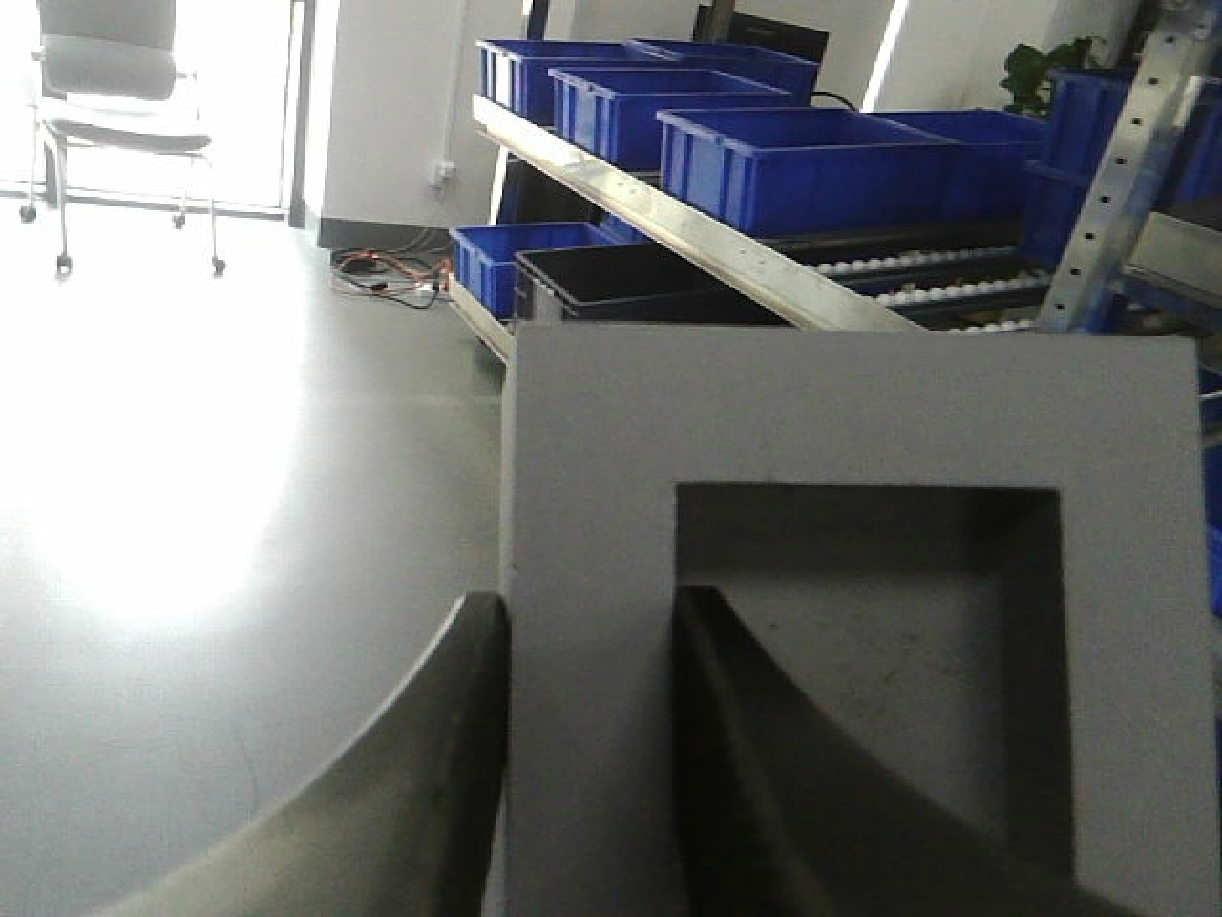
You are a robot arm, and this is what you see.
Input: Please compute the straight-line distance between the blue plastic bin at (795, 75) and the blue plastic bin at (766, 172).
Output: approx. 129.1 centimeters
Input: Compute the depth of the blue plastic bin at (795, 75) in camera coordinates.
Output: approx. 272.5 centimeters
